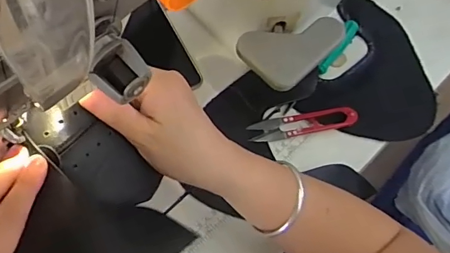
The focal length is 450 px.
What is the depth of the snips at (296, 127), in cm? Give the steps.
Endpoints: (248, 130), (356, 111)
Real size ≈ 12.1 cm
Apparent size = sqrt((356 - 248)^2 + (130 - 111)^2) = 110 px
Depth = focal length * real size / apparent size = 450 * 12.1 / 110 = 49.5 cm
